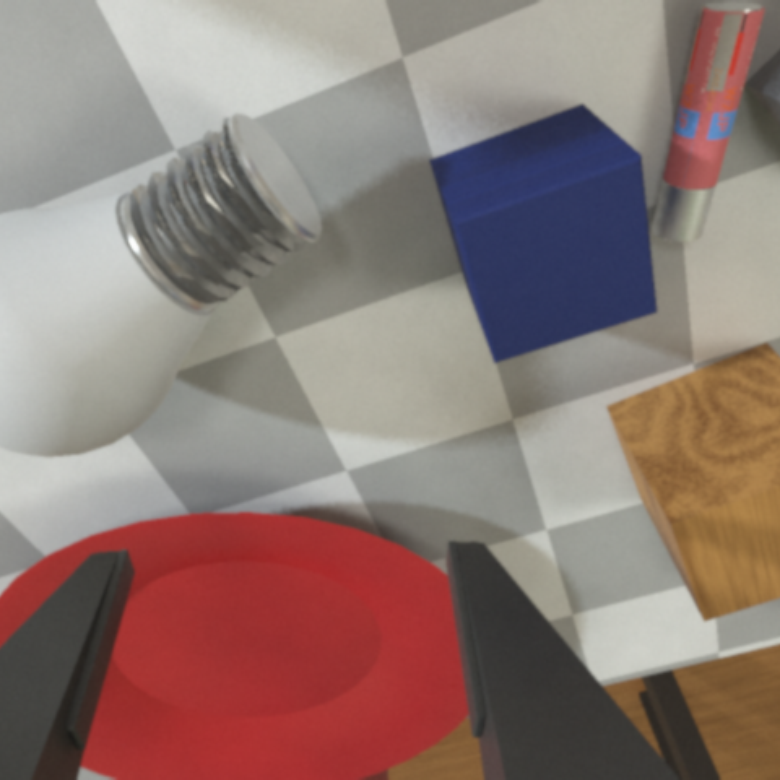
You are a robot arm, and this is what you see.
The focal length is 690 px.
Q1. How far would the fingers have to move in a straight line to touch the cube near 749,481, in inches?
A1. Approx. 4.1 inches

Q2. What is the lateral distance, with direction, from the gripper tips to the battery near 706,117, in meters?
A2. Right by 0.080 meters

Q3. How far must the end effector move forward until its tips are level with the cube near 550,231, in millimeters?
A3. Approx. 34 millimeters

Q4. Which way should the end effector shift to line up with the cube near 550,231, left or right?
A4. Right

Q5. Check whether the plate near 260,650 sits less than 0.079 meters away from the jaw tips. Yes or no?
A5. No

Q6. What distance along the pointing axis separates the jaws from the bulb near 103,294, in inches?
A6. Approx. 1.0 inches

